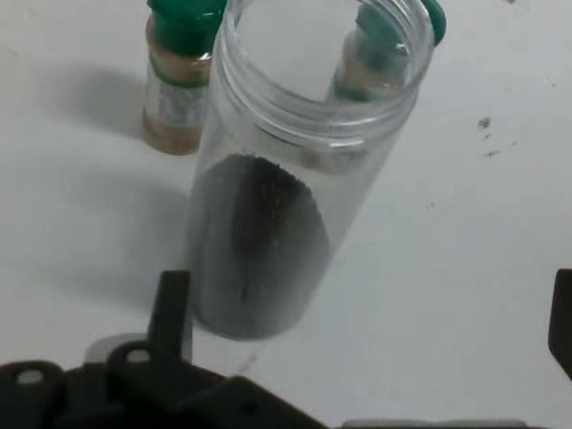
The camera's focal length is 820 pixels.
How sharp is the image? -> Slightly soft and grainy
For the surface at [43, 60] and the surface at [52, 328], whose distance to the camera is larger? -> The surface at [43, 60]
How far does the surface at [426, 140] lie from the point of view of this shot? -> 44.8 cm
How far into the scene is the jar @ [294, 168], counting from the camera? -> 25.6 cm
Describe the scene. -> An open, clear jar partly filled with dark powder stands on a white surface with a few dark smudges. Two smaller containers with green lids and brownish contents are behind it, one partly seen through the jar. Black gripper parts show at the lower left and right edge.
closer one? the surface at [465, 62] / the surface at [165, 217] -> The surface at [165, 217]
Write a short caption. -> Open clear jar of dark powder near green-lidded containers
